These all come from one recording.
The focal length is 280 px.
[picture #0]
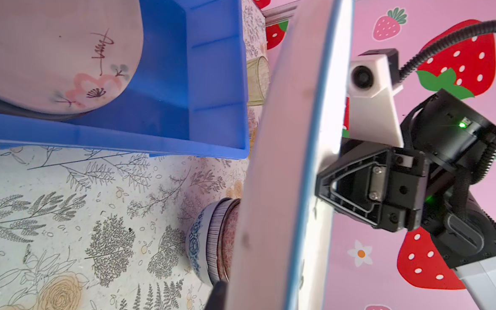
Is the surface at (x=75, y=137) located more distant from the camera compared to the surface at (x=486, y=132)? no
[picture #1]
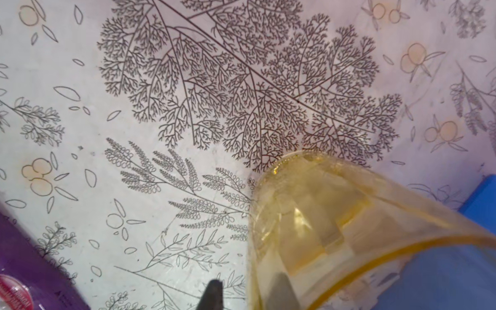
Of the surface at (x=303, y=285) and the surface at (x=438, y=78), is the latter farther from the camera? yes
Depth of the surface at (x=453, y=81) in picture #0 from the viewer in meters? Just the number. 0.680
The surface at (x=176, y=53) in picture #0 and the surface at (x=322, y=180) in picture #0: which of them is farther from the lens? surface at (x=176, y=53) in picture #0
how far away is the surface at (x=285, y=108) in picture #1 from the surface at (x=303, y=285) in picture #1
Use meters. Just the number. 0.083
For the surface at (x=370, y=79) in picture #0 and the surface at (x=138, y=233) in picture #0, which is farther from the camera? surface at (x=138, y=233) in picture #0
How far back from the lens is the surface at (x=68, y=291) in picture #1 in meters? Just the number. 0.154
